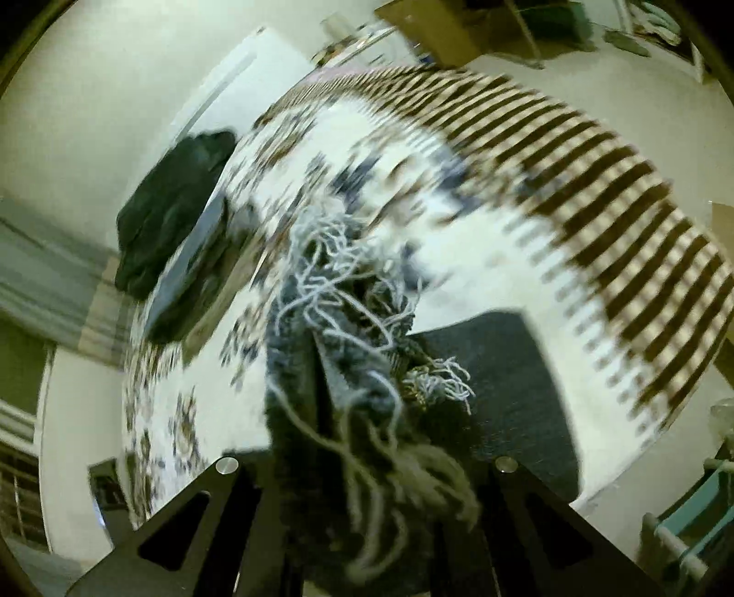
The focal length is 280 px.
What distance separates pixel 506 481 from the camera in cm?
6.5

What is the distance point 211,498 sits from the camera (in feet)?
0.178

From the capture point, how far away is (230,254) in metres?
0.527

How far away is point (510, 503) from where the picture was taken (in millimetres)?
56
